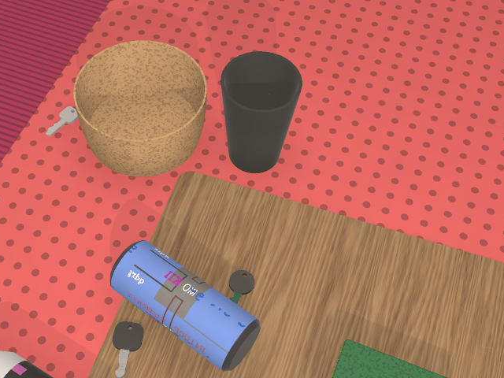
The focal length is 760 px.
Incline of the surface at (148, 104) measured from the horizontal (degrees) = 0°
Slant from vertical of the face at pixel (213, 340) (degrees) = 48°
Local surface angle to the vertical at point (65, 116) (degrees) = 88°
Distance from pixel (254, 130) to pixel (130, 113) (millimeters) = 170 mm
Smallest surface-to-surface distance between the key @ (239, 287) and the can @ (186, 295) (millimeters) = 12 mm
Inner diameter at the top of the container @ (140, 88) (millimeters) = 129 mm
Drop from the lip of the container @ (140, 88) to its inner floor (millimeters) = 63 mm
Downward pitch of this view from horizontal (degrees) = 56°
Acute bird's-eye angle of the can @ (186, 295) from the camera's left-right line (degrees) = 36°
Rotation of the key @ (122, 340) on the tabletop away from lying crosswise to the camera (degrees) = 83°
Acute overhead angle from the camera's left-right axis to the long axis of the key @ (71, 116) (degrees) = 53°
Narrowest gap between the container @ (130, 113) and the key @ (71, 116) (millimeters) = 13 mm
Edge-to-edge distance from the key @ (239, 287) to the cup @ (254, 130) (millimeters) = 114 mm
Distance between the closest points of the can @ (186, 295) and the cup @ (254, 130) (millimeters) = 134 mm
